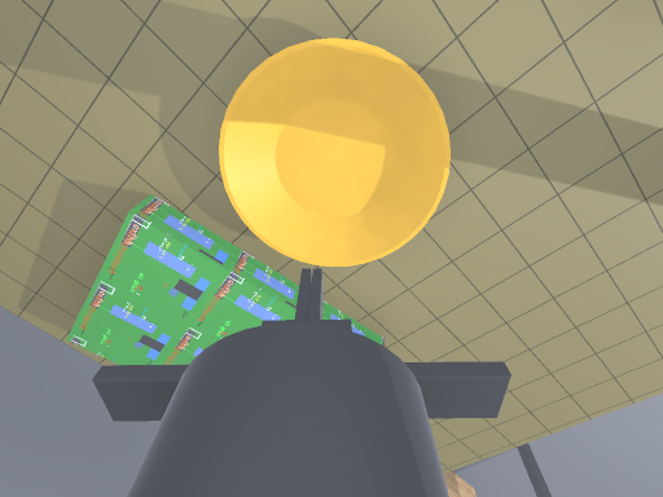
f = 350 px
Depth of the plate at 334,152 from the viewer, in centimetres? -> 22.8
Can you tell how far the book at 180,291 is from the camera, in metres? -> 0.263
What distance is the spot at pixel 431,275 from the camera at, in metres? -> 0.279
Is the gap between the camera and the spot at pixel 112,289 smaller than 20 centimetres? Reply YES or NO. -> NO
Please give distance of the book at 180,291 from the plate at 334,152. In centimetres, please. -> 15.5
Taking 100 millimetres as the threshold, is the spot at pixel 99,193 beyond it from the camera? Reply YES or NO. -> YES
